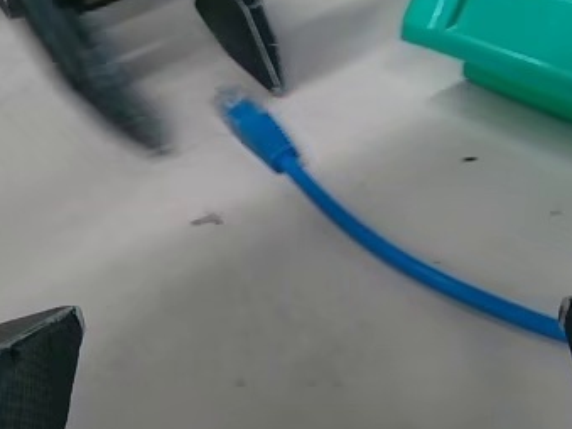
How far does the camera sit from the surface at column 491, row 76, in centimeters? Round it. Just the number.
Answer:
21
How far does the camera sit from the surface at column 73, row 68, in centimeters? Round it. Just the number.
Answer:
20
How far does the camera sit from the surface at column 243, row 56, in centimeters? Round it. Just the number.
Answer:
23
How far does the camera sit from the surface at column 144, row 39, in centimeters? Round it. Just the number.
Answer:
24
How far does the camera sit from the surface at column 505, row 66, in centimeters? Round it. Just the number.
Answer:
19
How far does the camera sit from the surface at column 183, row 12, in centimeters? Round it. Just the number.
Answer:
26
